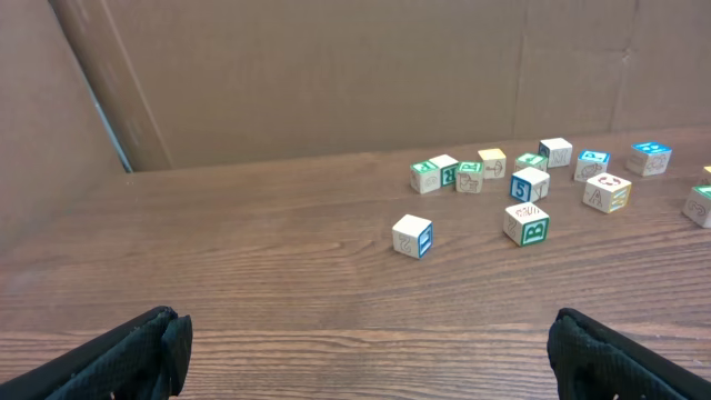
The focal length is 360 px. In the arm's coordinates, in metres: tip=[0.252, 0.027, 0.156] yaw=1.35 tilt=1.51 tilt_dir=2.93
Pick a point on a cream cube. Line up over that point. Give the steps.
Cream cube: pixel (608, 189)
Where the gripper would land: below the picture
Error right in the picture ≈ 0.256 m
Error up in the picture ≈ 0.273 m
Picture right, in the arm's axes = (cos(yaw), sin(yaw)) = (cos(1.35), sin(1.35)) = (0.219, 0.976)
Picture up, in the arm's axes = (-sin(yaw), cos(yaw)) = (-0.976, 0.219)
Move = error right × picture right + error up × picture up = 0.256 × (0.219, 0.976) + 0.273 × (-0.976, 0.219) = (-0.210, 0.310) m
New position = tip + move = (0.252, 0.027) + (-0.210, 0.310) = (0.042, 0.337) m
Length of the move = √((-0.210)² + 0.310²) = 0.374 m
Lined up already (within 0.02 m)? 0.374 ≥ 0.02, so no
